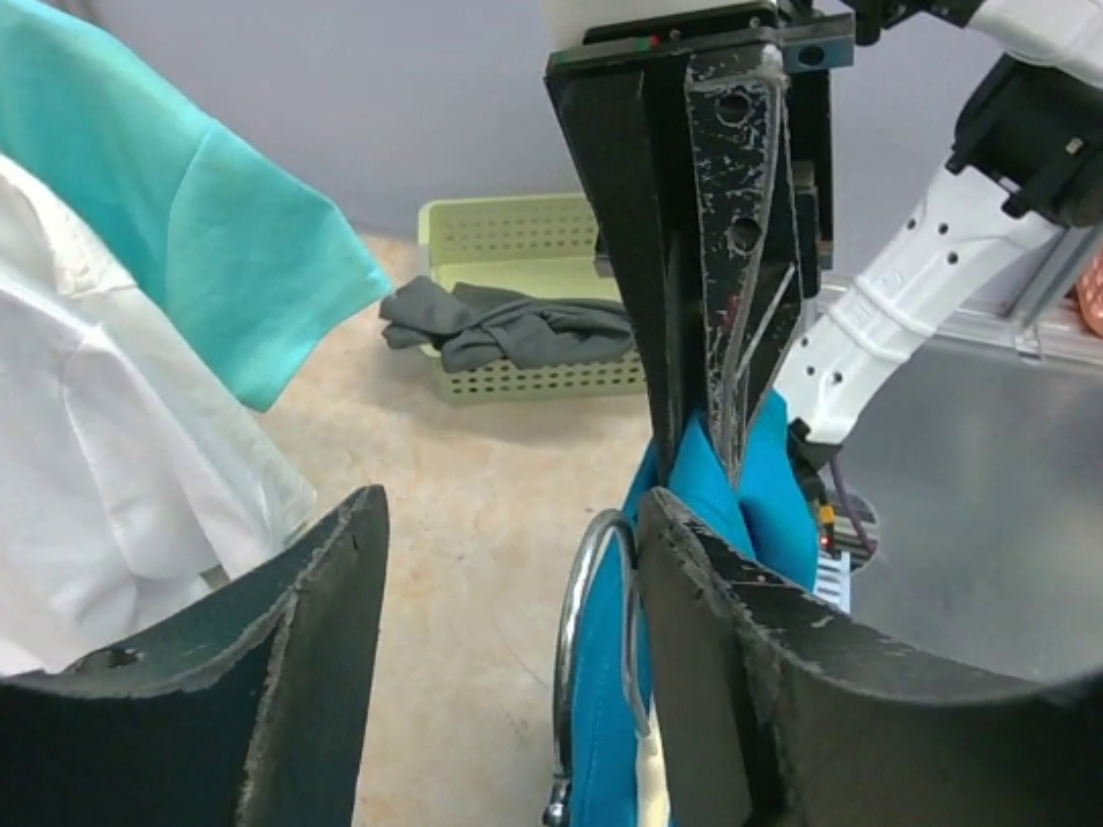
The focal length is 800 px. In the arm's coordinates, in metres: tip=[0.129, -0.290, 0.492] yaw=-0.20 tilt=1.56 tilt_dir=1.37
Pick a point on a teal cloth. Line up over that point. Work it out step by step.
Teal cloth: at (242, 252)
Going straight down, the gripper lands: below the image
Gap right in the image ≈ -0.151 m
Gap up in the image ≈ 0.247 m
Image right, in the arm's axes = (cos(yaw), sin(yaw)) = (cos(-0.20), sin(-0.20)) = (0.980, -0.199)
Image up, in the arm's axes = (-sin(yaw), cos(yaw)) = (0.199, 0.980)
Move = gap right * image right + gap up * image up = -0.151 * (0.980, -0.199) + 0.247 * (0.199, 0.980) = (-0.099, 0.272) m
New position = tip + move = (0.129, -0.290) + (-0.099, 0.272) = (0.030, -0.018) m
Length of the move = sqrt((-0.099)^2 + 0.272^2) = 0.289 m
Lined up already (within 0.02 m)? 0.289 >= 0.02, so no
